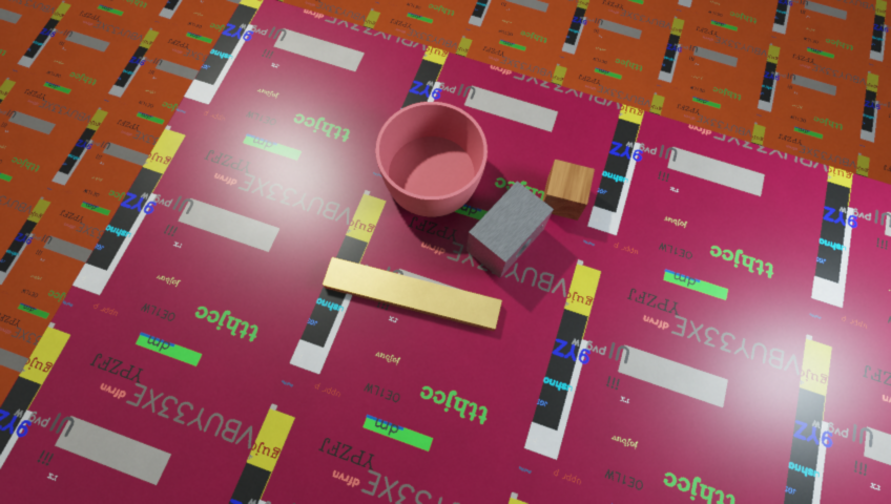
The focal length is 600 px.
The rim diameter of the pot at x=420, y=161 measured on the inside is 11.3 centimetres.
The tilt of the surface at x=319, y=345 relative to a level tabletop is 0 degrees.
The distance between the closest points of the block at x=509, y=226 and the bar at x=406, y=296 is 2.8 centimetres.
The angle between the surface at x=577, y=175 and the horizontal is 0 degrees.
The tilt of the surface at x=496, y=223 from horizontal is 0 degrees.
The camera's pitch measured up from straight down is 20 degrees.
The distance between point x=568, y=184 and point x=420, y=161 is 17.4 centimetres.
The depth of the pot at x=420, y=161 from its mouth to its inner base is 5.7 centimetres.
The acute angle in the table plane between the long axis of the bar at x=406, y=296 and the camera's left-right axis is 14 degrees.
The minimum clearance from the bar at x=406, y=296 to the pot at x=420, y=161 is 7.4 centimetres.
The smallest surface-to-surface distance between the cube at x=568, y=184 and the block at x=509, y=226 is 1.4 centimetres.
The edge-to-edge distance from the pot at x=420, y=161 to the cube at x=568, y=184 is 7.3 centimetres.
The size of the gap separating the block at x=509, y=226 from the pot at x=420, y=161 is 3.1 centimetres.
